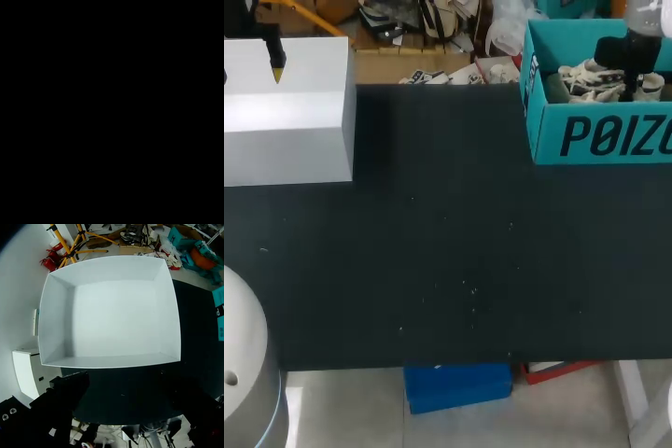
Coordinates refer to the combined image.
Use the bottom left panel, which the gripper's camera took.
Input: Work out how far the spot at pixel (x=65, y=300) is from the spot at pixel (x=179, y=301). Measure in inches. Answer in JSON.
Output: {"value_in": 18.7}
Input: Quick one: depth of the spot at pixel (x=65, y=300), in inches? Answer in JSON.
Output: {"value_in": 14.6}
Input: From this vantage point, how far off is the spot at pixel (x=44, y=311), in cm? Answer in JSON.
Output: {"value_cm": 25.8}
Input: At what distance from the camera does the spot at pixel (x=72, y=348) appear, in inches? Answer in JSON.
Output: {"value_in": 14.3}
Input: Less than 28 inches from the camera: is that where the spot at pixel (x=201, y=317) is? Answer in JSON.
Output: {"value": true}
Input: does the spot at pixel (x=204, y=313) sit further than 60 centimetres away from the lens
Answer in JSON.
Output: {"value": false}
